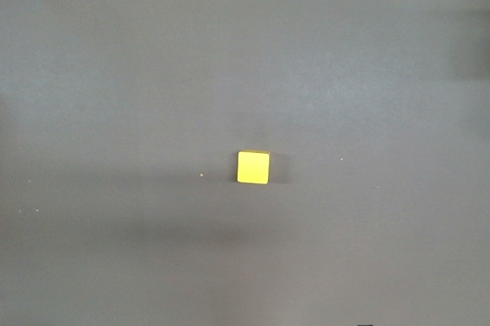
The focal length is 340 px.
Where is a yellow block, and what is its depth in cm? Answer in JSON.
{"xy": [252, 161], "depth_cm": 54.0}
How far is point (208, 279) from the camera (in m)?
0.644
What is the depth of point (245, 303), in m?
0.655
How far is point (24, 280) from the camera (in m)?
0.651
